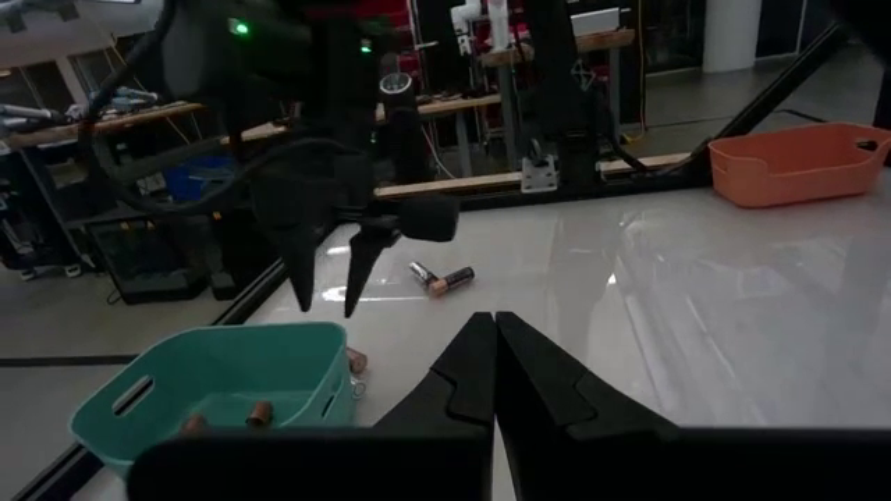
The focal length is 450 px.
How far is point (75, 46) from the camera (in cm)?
403.0
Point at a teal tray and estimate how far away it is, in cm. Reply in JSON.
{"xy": [223, 390], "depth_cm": 35.0}
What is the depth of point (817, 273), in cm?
37.6
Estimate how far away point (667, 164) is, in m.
0.636
